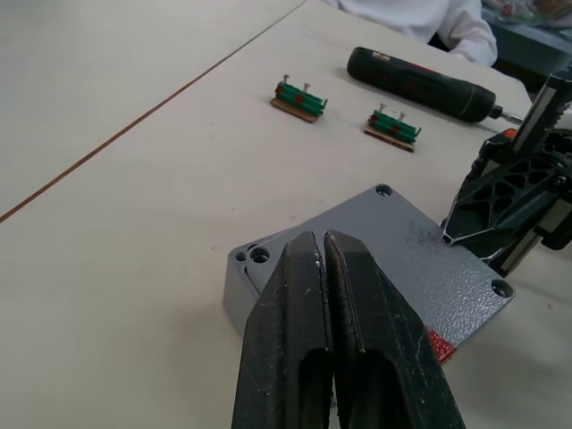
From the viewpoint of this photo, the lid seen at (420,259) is 14 centimeters away.
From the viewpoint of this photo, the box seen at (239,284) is 14 centimeters away.
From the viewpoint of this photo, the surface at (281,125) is 30 centimeters away.
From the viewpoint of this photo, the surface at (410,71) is 39 centimeters away.
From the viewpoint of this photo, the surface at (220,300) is 18 centimeters away.
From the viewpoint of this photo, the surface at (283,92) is 31 centimeters away.
